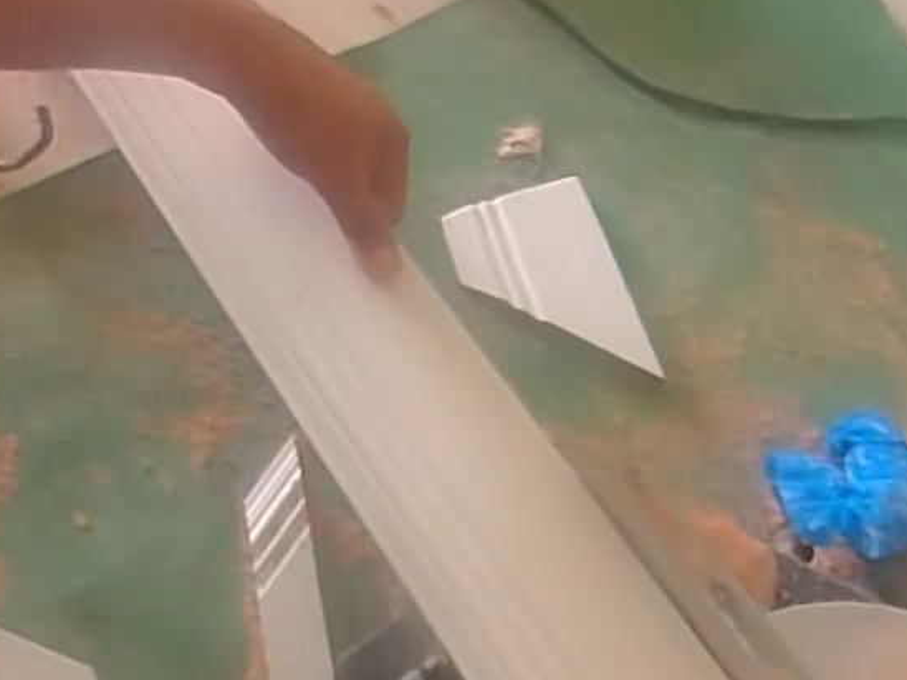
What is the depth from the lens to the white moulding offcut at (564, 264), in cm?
62.9
